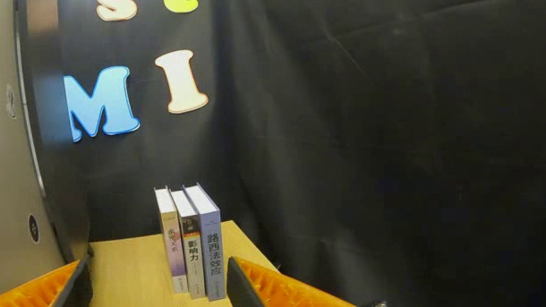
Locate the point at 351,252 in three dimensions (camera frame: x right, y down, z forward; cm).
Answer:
(25.4, 31.8, 78.8)

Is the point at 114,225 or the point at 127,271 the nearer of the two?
the point at 127,271

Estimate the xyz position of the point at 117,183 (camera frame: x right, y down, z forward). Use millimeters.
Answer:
(-550, 134, 920)

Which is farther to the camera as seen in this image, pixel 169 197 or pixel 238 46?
pixel 238 46

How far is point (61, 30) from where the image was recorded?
2.692ft

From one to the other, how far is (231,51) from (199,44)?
0.143m

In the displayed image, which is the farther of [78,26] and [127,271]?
[78,26]

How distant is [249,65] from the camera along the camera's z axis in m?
1.103

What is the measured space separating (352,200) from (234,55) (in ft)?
2.612

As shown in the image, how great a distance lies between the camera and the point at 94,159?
0.878 m

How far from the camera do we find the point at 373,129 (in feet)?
2.402

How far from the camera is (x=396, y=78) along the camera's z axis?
0.647 meters

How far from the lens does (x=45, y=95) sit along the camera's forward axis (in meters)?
0.326

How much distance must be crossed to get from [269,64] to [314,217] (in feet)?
2.068

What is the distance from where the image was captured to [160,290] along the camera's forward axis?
47.9 cm

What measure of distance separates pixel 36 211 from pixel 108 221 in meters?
0.719

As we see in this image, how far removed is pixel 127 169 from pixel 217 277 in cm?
67.9

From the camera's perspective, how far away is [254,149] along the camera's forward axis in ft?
3.611

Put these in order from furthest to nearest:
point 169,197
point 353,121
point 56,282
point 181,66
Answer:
point 181,66, point 353,121, point 169,197, point 56,282

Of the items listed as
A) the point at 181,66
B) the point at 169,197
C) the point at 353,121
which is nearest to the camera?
the point at 169,197

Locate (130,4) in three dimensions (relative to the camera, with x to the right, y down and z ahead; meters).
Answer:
(-0.563, -0.749, 0.987)

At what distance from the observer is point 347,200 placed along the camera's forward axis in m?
0.811

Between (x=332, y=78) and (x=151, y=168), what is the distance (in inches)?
28.37
